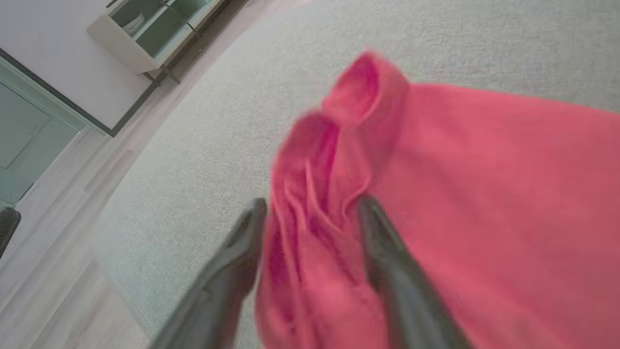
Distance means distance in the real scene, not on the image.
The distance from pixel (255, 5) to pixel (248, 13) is 9 centimetres.
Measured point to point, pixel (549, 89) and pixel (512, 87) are 2 centimetres apart.
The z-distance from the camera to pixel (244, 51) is 52 centimetres.
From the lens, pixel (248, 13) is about 219 centimetres away.
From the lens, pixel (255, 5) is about 222 centimetres away.
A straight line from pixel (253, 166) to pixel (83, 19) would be 231 centimetres long.
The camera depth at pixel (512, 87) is 17 centimetres.
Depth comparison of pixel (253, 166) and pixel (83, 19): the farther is pixel (83, 19).
